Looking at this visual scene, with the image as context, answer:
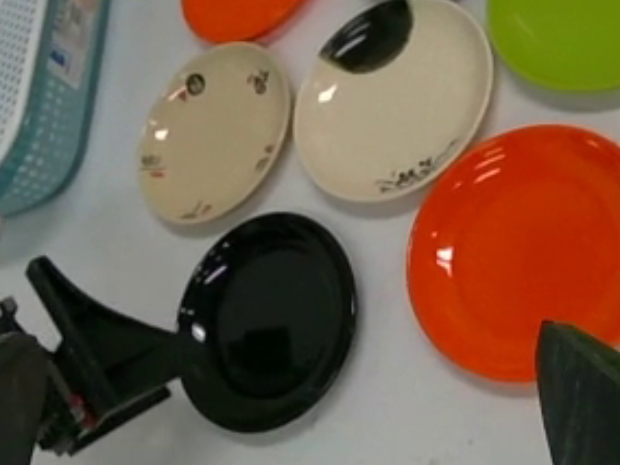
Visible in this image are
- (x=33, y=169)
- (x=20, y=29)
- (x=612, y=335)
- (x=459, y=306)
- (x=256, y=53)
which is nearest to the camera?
(x=612, y=335)

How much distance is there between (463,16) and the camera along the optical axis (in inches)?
21.92

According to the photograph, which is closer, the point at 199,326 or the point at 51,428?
the point at 51,428

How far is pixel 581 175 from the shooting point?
1.570 feet

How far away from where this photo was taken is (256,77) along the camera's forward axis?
66.0cm

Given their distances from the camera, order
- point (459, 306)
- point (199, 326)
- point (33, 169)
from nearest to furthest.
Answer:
point (459, 306)
point (199, 326)
point (33, 169)

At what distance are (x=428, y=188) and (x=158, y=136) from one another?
26.1cm

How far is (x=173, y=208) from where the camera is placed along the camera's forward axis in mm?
667

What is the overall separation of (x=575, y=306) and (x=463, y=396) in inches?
3.19

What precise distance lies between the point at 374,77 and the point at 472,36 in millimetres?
76

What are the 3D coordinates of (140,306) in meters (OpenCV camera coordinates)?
(-0.129, 0.057, 0.660)

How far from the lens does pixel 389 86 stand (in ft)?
1.919

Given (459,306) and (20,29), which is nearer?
(459,306)

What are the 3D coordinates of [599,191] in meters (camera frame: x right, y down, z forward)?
(0.159, -0.023, 0.471)

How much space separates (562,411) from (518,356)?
34.4 centimetres

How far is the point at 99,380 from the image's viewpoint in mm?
485

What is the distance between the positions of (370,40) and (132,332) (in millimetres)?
256

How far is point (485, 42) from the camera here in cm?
54.3

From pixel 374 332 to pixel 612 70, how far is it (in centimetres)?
20.8

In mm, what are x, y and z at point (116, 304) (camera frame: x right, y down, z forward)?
(-151, 56, 677)

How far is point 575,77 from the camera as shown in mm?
499

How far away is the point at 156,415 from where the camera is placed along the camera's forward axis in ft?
2.023

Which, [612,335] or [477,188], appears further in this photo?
[477,188]
